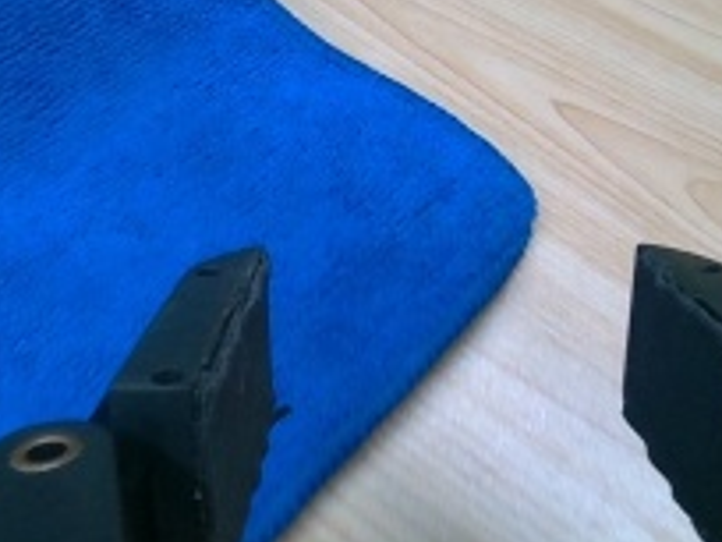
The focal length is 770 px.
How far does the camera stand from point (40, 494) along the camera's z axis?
2.44 inches

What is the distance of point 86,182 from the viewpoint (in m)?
0.181

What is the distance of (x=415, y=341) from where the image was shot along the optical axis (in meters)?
0.160

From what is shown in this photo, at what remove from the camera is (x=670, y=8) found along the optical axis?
0.714 ft

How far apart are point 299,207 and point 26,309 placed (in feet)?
0.203

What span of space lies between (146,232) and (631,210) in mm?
113

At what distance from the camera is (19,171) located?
182 mm

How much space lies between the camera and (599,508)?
14.6 cm

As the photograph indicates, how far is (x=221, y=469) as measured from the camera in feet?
0.250

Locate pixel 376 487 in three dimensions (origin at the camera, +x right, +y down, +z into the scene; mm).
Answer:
(3, 41, 148)

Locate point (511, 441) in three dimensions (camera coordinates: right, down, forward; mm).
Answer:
(30, 34, 152)

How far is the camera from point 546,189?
0.604 ft

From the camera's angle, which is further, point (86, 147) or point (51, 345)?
point (86, 147)

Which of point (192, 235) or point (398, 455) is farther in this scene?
point (192, 235)

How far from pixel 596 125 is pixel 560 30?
1.40 inches

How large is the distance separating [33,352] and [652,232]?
13.8 cm

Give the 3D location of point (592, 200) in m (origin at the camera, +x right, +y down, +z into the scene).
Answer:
(0.056, -0.017, 0.183)

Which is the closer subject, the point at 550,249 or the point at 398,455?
the point at 398,455

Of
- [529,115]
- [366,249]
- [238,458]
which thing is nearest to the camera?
[238,458]

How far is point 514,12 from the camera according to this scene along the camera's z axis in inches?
8.53

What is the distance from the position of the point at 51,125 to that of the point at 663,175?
150 millimetres

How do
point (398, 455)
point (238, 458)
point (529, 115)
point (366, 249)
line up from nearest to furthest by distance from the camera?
point (238, 458), point (398, 455), point (366, 249), point (529, 115)

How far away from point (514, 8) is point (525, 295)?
0.309 feet
